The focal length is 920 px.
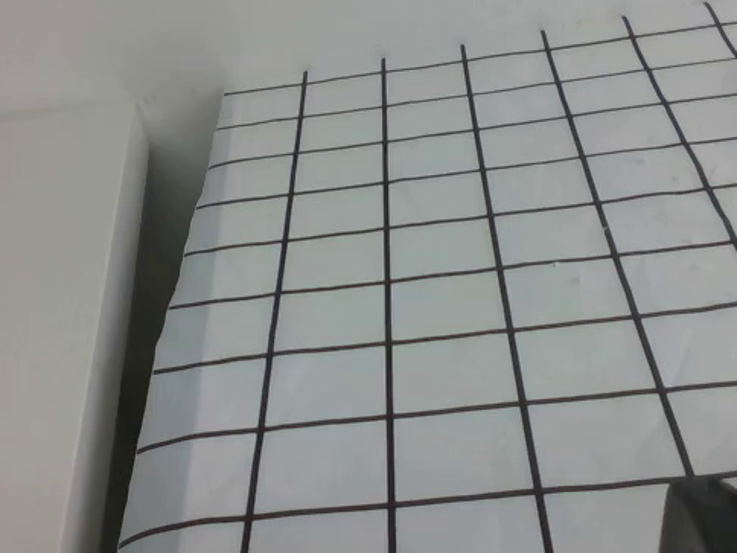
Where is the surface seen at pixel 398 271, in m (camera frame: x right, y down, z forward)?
(0.013, -0.002, 0.407)

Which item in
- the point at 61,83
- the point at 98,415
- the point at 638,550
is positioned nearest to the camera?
the point at 638,550

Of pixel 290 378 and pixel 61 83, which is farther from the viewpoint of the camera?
pixel 61 83

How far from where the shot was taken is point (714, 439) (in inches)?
12.19

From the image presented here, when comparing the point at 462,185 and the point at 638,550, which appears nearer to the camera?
the point at 638,550

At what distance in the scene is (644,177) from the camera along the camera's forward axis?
17.14 inches

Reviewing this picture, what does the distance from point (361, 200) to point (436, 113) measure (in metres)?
0.087

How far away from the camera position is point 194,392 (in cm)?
36.6

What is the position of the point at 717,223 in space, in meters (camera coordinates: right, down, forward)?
(0.151, -0.023, 0.401)

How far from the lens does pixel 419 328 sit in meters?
0.375

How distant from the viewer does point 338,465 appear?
32.5cm

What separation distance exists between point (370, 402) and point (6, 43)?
0.351 metres

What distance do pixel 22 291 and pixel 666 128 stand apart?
32.3 centimetres

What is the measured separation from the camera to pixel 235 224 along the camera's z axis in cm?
45.6

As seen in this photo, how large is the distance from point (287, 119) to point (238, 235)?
4.36 inches

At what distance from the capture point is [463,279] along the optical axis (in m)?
0.395

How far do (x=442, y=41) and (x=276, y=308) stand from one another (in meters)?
0.249

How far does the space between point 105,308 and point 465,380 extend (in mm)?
180

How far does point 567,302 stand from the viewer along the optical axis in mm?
374

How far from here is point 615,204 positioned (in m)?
0.421

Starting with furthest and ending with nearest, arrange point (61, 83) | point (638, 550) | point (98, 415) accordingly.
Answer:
point (61, 83) → point (98, 415) → point (638, 550)

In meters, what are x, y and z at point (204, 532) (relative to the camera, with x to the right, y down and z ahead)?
(-0.056, 0.087, 0.310)

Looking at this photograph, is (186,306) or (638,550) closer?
(638,550)
